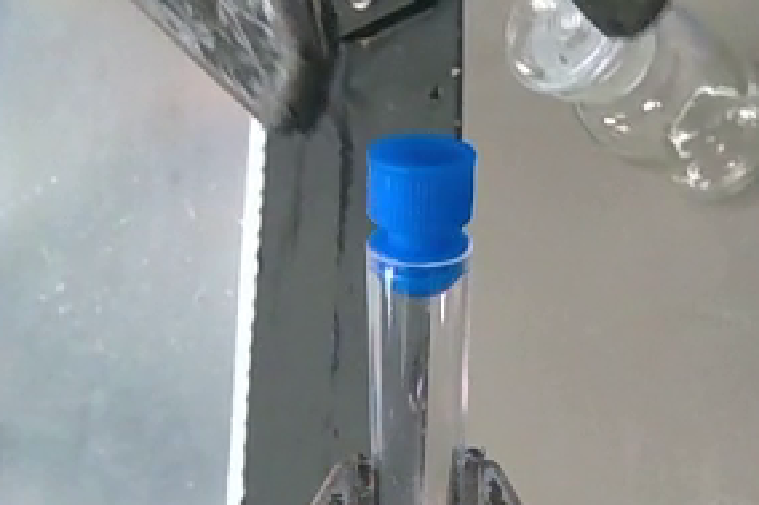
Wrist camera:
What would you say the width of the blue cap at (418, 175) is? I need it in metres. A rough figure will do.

I'd estimate 0.01 m.

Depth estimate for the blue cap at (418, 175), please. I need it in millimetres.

It's roughly 115 mm from the lens.

